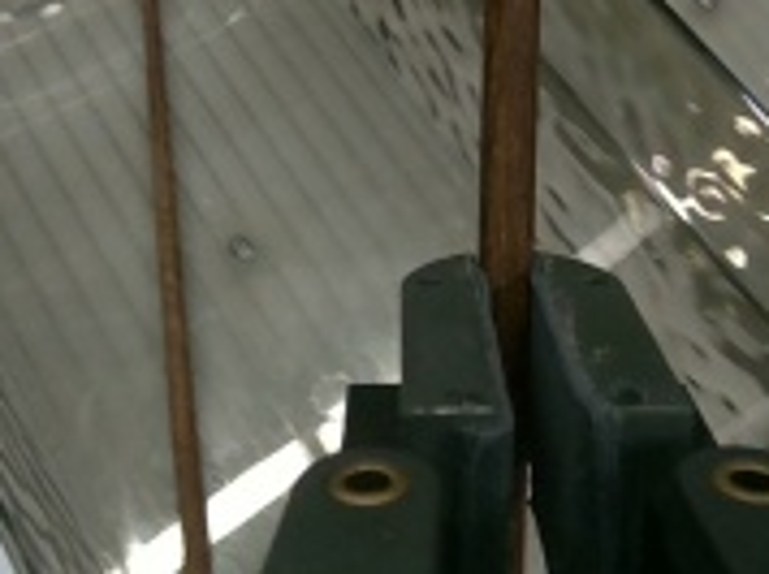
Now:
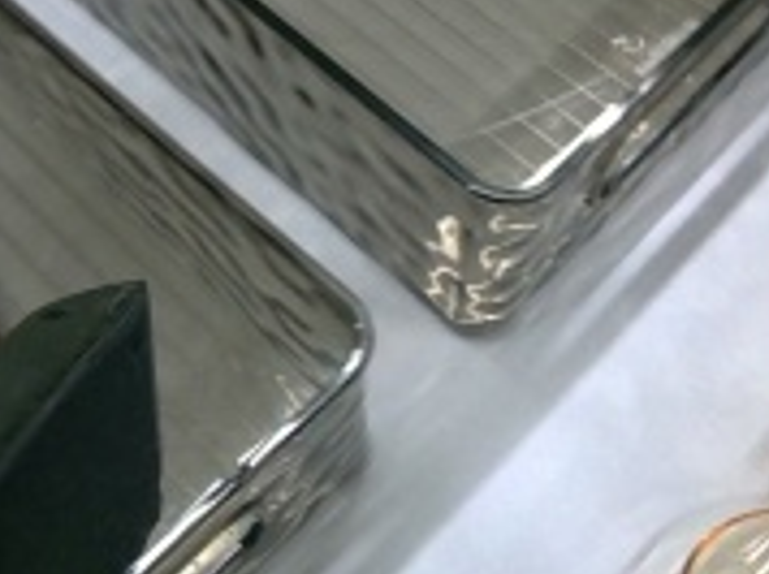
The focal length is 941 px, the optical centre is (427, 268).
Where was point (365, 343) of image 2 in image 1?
out of view
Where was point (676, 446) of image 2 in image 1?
out of view
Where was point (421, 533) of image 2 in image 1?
hidden
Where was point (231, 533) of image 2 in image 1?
hidden
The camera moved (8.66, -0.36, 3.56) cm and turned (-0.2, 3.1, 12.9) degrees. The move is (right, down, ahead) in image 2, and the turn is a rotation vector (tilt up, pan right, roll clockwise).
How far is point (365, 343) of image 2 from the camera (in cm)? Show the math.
Same point in image 1: out of view, so can't triangulate
Depth ≈ 16.2 cm
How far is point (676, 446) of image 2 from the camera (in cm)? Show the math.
Same point in image 1: out of view, so can't triangulate
Depth ≈ 23.3 cm
